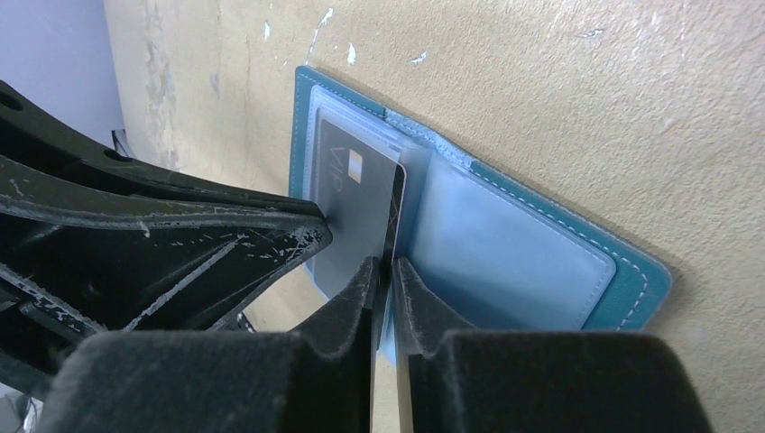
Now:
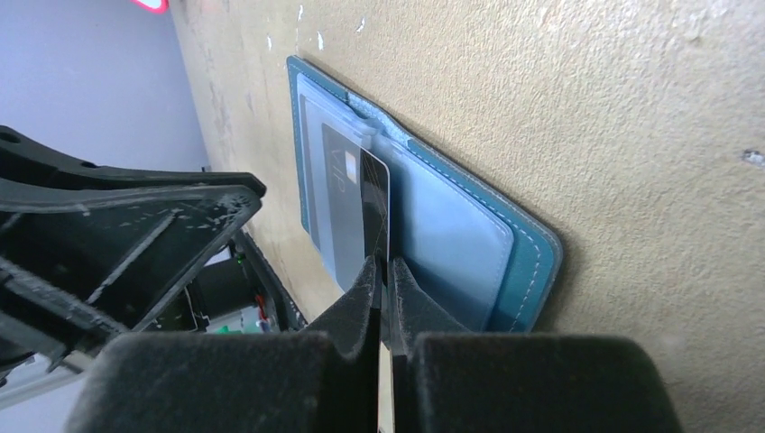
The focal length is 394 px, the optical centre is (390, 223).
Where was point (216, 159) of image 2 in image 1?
[139, 127]
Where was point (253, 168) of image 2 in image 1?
[205, 152]
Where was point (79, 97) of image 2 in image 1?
out of view
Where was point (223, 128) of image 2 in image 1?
[159, 97]
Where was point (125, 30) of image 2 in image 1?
out of view
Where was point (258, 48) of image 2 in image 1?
[245, 30]
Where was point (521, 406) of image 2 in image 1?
on the gripper
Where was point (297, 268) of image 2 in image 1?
hidden
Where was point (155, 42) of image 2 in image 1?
out of view
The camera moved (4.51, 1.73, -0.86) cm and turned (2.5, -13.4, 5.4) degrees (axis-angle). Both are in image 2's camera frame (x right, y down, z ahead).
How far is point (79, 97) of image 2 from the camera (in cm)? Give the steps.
Same point in image 1: out of view, so can't triangulate
Estimated depth ≈ 53.4 cm
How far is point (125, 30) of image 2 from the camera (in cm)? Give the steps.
Same point in image 1: out of view, so can't triangulate
Estimated depth ≈ 53.1 cm
